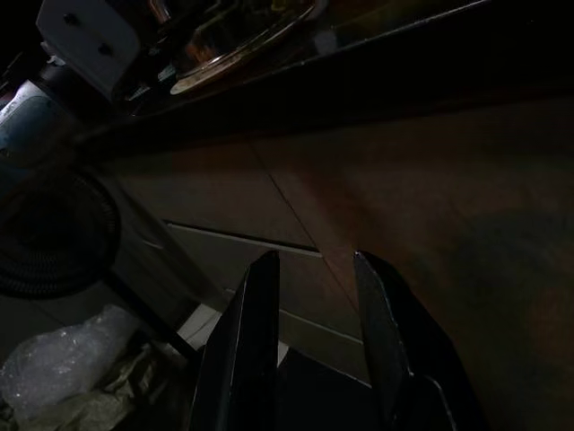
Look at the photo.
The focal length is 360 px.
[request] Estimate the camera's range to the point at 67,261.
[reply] I'd estimate 836mm.
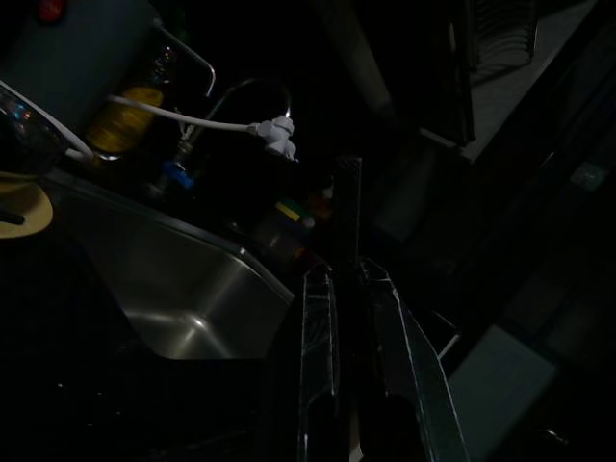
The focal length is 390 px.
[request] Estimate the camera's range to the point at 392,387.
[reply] I'd estimate 64mm.
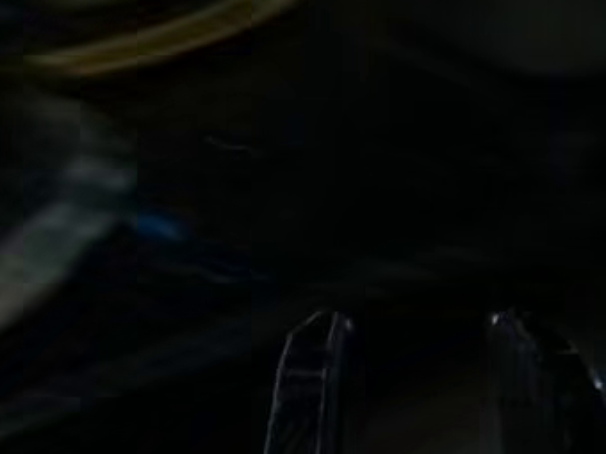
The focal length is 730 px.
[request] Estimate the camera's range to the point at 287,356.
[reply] I'd estimate 94mm.
